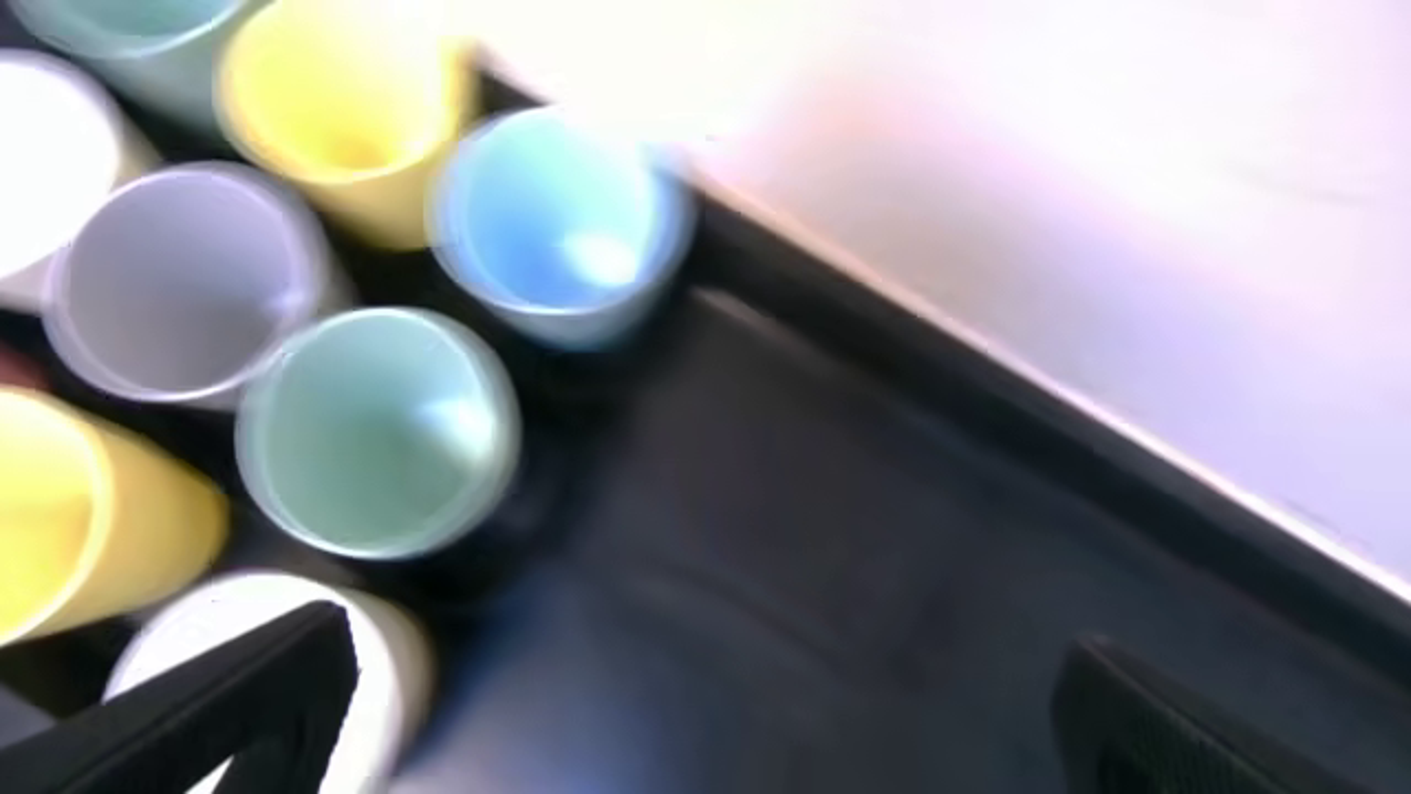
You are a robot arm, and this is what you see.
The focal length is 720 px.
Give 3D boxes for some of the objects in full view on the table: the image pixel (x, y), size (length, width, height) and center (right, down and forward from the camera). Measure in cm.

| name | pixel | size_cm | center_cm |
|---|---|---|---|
| blue cup | [569, 232] | [8.0, 7.4, 9.0] | [-5.1, -4.8, 27.6] |

